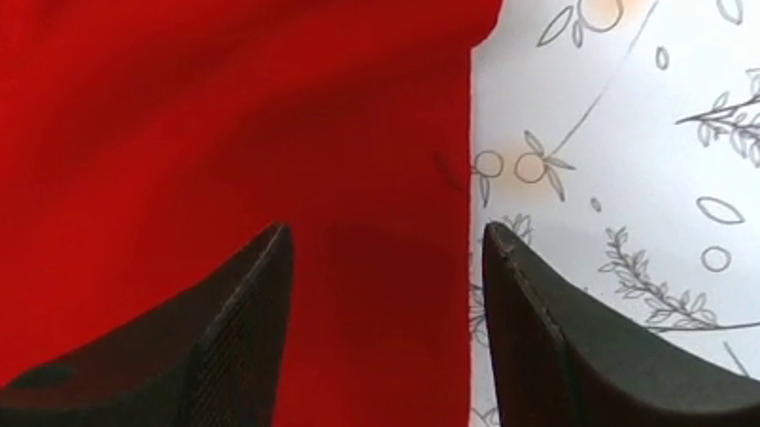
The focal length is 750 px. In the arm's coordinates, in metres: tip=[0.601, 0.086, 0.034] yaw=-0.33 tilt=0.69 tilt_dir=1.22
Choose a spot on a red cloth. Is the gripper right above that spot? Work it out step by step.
Red cloth: pixel (112, 31)
Where the gripper would land: (384, 219)
Error right in the picture ~ -0.056 m
Error up in the picture ~ 0.041 m
Picture right, in the arm's axes = (cos(yaw), sin(yaw)) = (cos(-0.33), sin(-0.33)) = (0.946, -0.324)
Picture up, in the arm's axes = (-sin(yaw), cos(yaw)) = (0.324, 0.946)
Move = error right * picture right + error up * picture up = -0.056 * (0.946, -0.324) + 0.041 * (0.324, 0.946) = (-0.040, 0.057) m
Target = tip + move = (0.601, 0.086) + (-0.040, 0.057) = (0.561, 0.143) m
Distance to move = sqrt((-0.040)**2 + 0.057**2) = 0.070 m
Lined up (within 0.02 m)? 0.070 >= 0.02, so no
